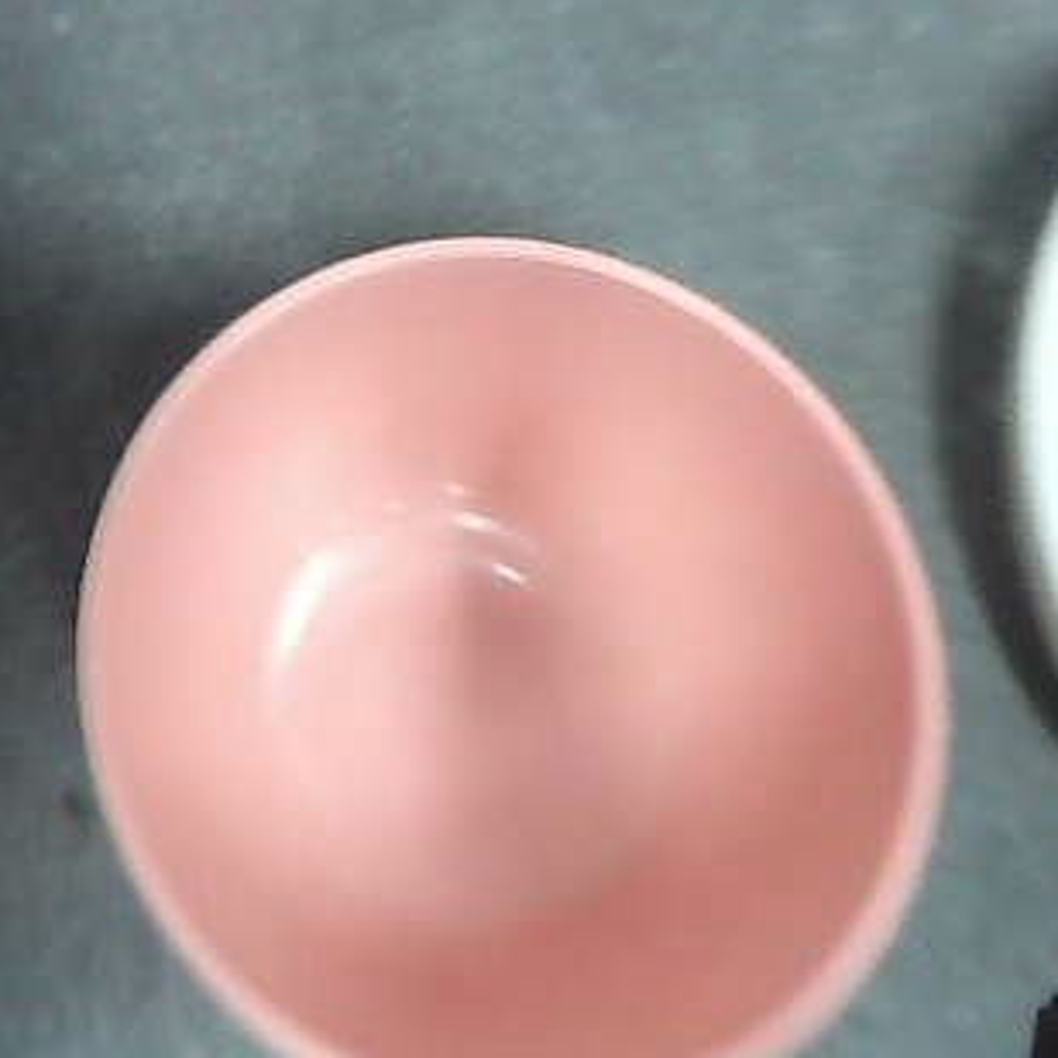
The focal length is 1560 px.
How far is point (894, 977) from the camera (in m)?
0.275
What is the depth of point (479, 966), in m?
0.240
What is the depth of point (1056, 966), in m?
0.283
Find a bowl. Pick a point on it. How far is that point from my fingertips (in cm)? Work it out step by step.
Where the fingertips would meet: pixel (474, 1050), depth: about 12.3 cm
Bowl: pixel (516, 681), depth: about 26.5 cm
Ahead = object depth - fingertip depth = 26.5 - 12.3 = 14.2 cm
Right of the fingertips: about 0.8 cm
Down from the fingertips: about -2.9 cm
Straight-line distance = sqrt(ahead^2 + right^2 + down^2) = sqrt(14.2^2 + 0.8^2 + (-2.9)^2) = 14.5 cm
